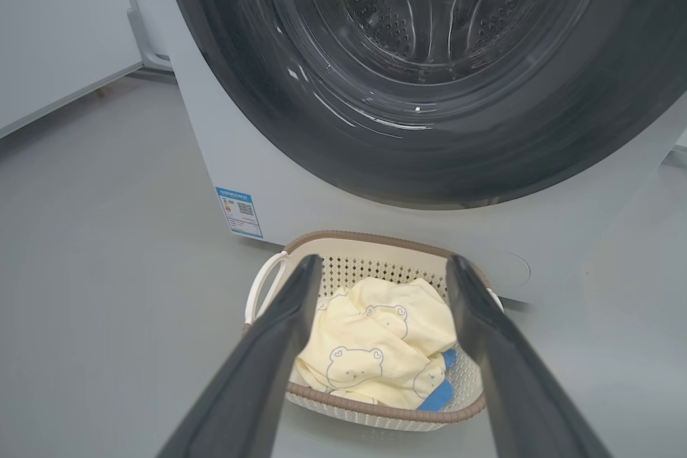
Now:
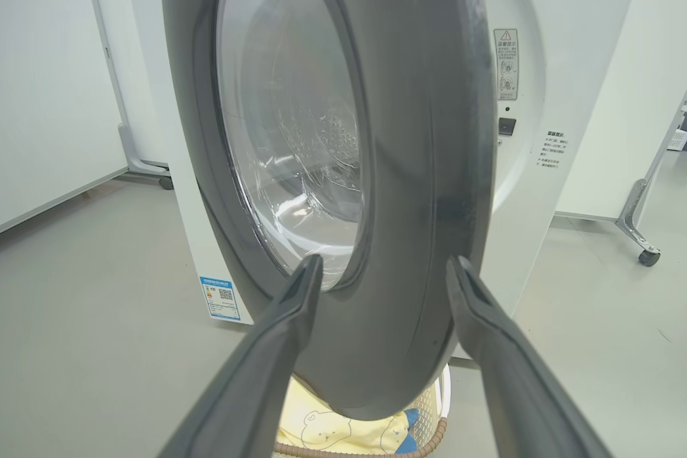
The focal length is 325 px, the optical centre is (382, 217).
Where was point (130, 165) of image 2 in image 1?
[144, 60]
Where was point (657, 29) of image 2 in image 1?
out of view
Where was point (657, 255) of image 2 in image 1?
out of view
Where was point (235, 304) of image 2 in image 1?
[256, 220]
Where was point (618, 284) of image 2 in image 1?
out of view
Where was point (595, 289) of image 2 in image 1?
[667, 232]
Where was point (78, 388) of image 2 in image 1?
[96, 297]
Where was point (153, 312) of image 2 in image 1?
[172, 221]
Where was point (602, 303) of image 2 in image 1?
[673, 248]
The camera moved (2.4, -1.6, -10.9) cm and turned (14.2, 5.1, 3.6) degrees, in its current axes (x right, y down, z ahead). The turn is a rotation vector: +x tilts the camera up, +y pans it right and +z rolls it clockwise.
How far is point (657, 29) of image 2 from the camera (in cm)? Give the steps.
Match in image 1: out of view, so can't triangulate
Depth by eye: about 85.1 cm
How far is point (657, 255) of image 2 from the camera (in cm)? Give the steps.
Match in image 1: out of view, so can't triangulate
Depth by eye: about 99.6 cm
